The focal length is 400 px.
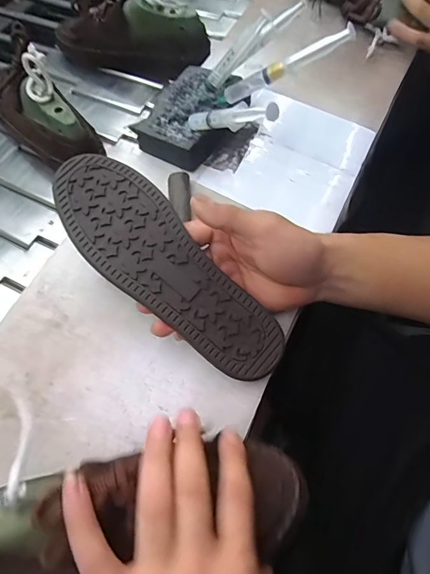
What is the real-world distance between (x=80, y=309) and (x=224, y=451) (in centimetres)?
19.5

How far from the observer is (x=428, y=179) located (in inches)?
26.44

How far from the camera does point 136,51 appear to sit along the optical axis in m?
0.594

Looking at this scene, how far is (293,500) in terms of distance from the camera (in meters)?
0.271

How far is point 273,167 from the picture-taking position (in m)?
0.446

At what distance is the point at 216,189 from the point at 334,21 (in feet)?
1.142

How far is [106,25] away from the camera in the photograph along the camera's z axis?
57.6 centimetres

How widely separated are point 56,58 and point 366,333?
652 millimetres

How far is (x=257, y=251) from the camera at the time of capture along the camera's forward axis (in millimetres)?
309

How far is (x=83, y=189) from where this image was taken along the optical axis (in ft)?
1.120

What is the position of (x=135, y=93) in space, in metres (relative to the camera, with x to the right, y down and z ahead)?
(-0.127, -0.309, 0.636)

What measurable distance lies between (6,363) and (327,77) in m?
0.509

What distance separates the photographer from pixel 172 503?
0.755ft

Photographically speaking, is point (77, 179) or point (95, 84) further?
point (95, 84)

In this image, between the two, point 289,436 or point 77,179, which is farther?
point 289,436

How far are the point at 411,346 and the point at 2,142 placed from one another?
62.1cm

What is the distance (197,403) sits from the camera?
338 millimetres

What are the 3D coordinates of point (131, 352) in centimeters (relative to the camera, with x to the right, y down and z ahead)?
(-7.5, 5.9, 36.0)

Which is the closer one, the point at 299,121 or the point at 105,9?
the point at 299,121

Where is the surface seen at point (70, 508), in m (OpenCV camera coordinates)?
(-0.080, 0.122, 0.218)

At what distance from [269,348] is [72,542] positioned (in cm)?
19.0

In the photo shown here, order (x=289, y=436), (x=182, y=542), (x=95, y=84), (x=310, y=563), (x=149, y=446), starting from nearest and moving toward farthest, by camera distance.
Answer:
(x=182, y=542) < (x=149, y=446) < (x=310, y=563) < (x=289, y=436) < (x=95, y=84)

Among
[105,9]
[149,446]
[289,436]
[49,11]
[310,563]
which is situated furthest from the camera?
[49,11]
